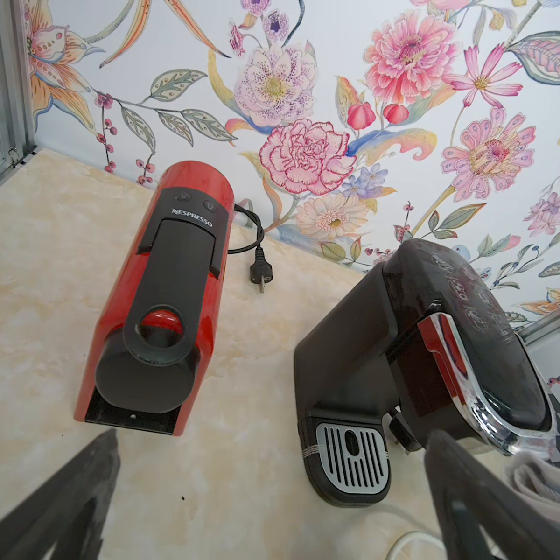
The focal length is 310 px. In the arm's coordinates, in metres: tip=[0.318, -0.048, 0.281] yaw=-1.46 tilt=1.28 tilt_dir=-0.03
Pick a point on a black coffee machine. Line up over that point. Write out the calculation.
Black coffee machine: pixel (416, 353)
Going straight down, the gripper lands at: (142, 550)
Gap right in the image ≈ 0.175 m
Gap up in the image ≈ 0.116 m
Image right, in the arm's axes = (cos(yaw), sin(yaw)) = (cos(-1.46), sin(-1.46)) = (0.111, -0.994)
Image up, in the arm's axes = (-sin(yaw), cos(yaw)) = (0.994, 0.111)
Move = gap right × image right + gap up × image up = 0.175 × (0.111, -0.994) + 0.116 × (0.994, 0.111) = (0.135, -0.161) m
New position = tip + move = (0.318, -0.048) + (0.135, -0.161) = (0.453, -0.209) m
Length of the move = √(0.135² + (-0.161)²) = 0.210 m
Lined up to begin with (within 0.02 m)? 0.210 ≥ 0.02, so no
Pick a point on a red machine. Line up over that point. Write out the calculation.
Red machine: pixel (155, 331)
Going straight down, the gripper lands at: (142, 550)
Gap right in the image ≈ -0.043 m (measured parallel to the ground, though from here the point appears right of the landing spot)
Gap up in the image ≈ 0.079 m
Image right, in the arm's axes = (cos(yaw), sin(yaw)) = (cos(-1.46), sin(-1.46)) = (0.111, -0.994)
Image up, in the arm's axes = (-sin(yaw), cos(yaw)) = (0.994, 0.111)
Move = gap right × image right + gap up × image up = -0.043 × (0.111, -0.994) + 0.079 × (0.994, 0.111) = (0.074, 0.052) m
New position = tip + move = (0.318, -0.048) + (0.074, 0.052) = (0.392, 0.004) m
Length of the move = √(0.074² + 0.052²) = 0.090 m
Lined up to begin with (within 0.02 m)? 0.090 ≥ 0.02, so no
